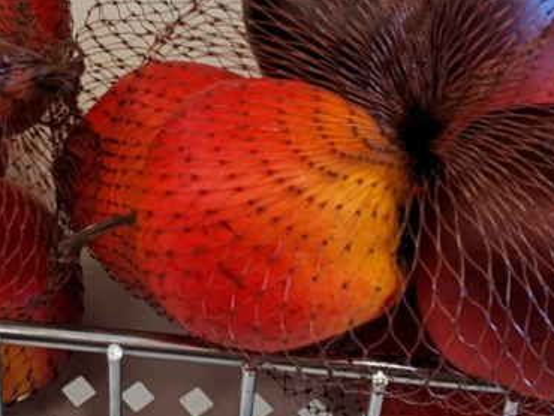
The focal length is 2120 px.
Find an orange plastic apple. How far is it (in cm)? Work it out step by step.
Position in the image: (271, 216)
Opposite edges: (166, 314), (372, 118)
Size in pixels = √((372 - 166)² + (314 - 118)²) = 284 px
Real size ≈ 5.6 cm
Depth = focal length × real size / size in pixels = 2120 × 5.6 / 284 = 41.8 cm
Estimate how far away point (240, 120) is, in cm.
42.7
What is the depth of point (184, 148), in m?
0.429
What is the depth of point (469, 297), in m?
0.411
